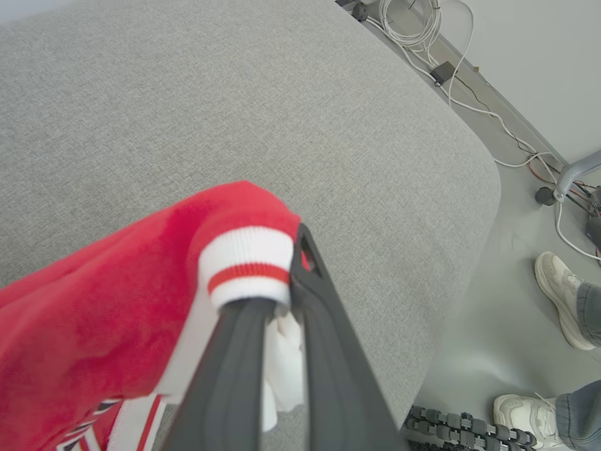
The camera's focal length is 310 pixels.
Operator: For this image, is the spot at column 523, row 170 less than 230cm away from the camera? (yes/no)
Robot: yes
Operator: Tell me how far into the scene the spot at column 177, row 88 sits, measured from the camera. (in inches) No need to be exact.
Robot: 10
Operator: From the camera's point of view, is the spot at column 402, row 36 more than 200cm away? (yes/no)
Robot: no
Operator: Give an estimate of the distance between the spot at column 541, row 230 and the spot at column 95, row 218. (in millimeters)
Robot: 1230
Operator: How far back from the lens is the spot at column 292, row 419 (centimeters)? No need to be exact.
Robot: 20
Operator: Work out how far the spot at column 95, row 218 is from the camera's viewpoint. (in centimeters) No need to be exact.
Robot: 18
